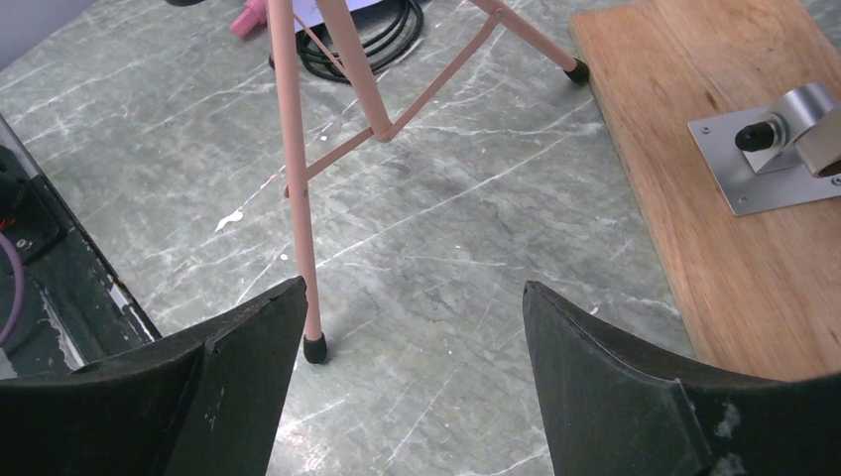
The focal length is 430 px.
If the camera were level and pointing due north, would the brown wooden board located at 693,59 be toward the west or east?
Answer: east
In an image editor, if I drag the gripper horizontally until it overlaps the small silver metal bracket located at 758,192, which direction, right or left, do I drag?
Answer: right
